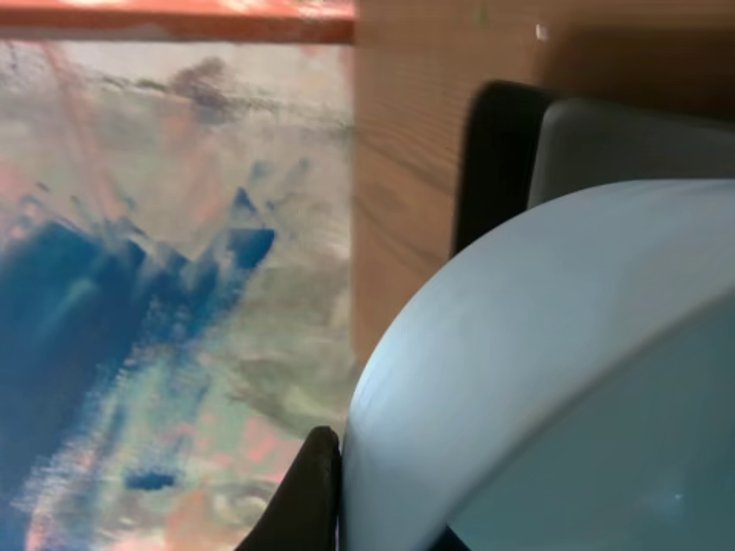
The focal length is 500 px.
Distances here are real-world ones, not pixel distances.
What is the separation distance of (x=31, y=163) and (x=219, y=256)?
0.634 ft

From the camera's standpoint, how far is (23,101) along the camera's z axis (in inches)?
16.42

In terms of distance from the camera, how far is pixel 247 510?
2.362 feet

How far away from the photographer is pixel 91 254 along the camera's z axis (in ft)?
1.605

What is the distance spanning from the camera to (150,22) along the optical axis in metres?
0.428

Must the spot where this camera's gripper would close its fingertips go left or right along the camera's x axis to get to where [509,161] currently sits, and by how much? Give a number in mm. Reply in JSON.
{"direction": "right", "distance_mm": 77}

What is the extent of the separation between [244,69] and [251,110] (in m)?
0.038

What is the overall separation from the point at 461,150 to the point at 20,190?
413mm

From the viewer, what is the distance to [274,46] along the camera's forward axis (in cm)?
47.1

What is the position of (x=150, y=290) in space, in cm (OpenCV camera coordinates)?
(-23.3, 1.6, 52.7)

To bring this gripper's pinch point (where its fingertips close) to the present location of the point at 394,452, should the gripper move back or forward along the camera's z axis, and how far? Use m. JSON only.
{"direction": "back", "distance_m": 0.029}

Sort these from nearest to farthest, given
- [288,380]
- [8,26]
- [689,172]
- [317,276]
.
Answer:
[689,172], [8,26], [317,276], [288,380]

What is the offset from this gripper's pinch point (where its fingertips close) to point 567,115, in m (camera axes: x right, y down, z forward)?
(0.098, -0.109, 0.142)

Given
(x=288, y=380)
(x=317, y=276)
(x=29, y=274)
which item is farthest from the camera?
(x=288, y=380)

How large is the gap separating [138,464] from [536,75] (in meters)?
0.624

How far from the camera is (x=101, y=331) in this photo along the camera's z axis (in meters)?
0.527

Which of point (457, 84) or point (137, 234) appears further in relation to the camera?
point (137, 234)

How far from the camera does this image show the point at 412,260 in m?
0.428

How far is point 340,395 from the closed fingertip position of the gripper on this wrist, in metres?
0.609

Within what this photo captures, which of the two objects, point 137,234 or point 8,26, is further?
point 137,234

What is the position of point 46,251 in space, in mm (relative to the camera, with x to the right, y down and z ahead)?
(-314, -23, 474)

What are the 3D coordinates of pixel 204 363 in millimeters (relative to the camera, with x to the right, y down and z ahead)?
(-196, 106, 590)

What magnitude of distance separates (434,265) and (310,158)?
0.212 m

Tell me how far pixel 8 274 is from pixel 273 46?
1.112 ft

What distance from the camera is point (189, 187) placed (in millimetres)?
497

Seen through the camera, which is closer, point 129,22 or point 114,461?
point 129,22

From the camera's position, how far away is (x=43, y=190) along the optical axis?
1.478 feet
